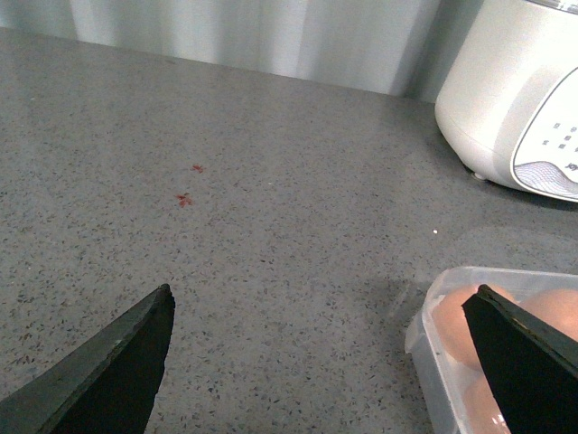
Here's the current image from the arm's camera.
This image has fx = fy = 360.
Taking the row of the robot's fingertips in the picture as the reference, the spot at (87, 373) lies below it.
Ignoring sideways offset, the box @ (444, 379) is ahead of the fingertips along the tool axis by 3.1 cm.
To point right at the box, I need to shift 6.5 cm to the right and 7.9 cm down.
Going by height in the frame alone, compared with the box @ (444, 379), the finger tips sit higher.
